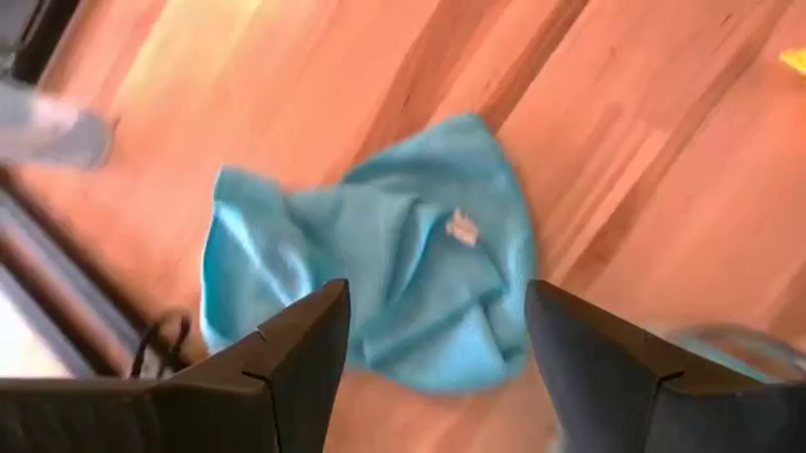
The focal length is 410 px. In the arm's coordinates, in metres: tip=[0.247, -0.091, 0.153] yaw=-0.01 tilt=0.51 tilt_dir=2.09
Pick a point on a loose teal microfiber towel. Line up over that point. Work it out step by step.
Loose teal microfiber towel: at (377, 272)
Where the gripper would land: (489, 281)
Error right in the picture ≈ -0.071 m
Error up in the picture ≈ 0.005 m
Picture right, in the arm's axes = (cos(yaw), sin(yaw)) = (cos(-0.01), sin(-0.01)) = (1.000, -0.010)
Picture up, in the arm's axes = (-sin(yaw), cos(yaw)) = (0.010, 1.000)
Move = error right * picture right + error up * picture up = -0.071 * (1.000, -0.010) + 0.005 * (0.010, 1.000) = (-0.071, 0.006) m
Target = tip + move = (0.247, -0.091) + (-0.071, 0.006) = (0.176, -0.085) m
Distance to move = sqrt((-0.071)^2 + 0.006^2) = 0.071 m
Lined up before the move (within 0.02 m)? 0.071 >= 0.02, so no
